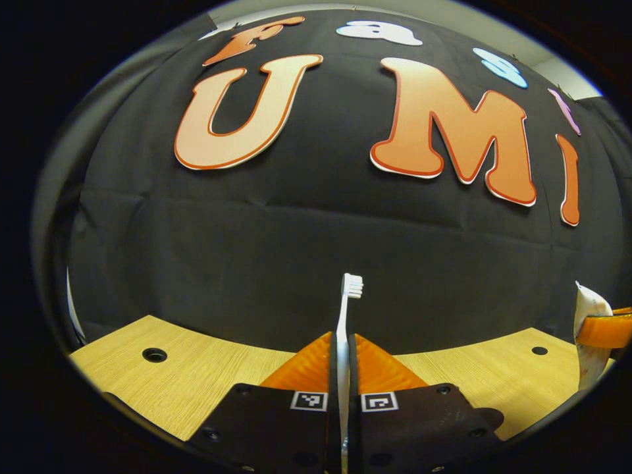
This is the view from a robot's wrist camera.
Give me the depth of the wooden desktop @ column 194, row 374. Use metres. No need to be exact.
0.25 metres

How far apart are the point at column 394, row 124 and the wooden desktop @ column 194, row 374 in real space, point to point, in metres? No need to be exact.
0.60 metres

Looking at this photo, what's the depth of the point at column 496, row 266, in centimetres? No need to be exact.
30 centimetres

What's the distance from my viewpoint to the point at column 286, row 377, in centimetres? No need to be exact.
8 centimetres

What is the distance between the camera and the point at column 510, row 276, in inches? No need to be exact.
11 inches

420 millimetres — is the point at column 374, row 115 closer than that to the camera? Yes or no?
yes

